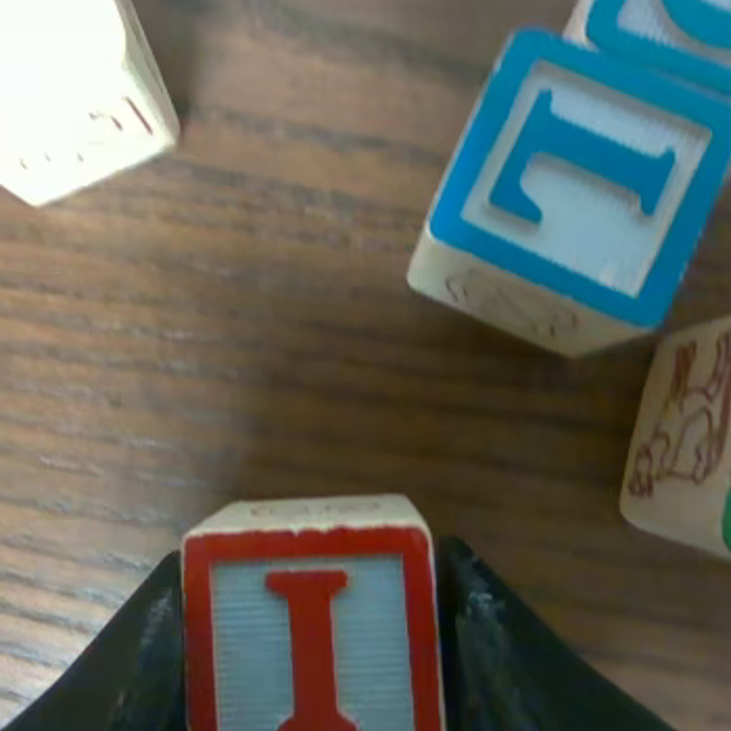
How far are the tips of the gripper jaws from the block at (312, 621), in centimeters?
~1.9 centimeters

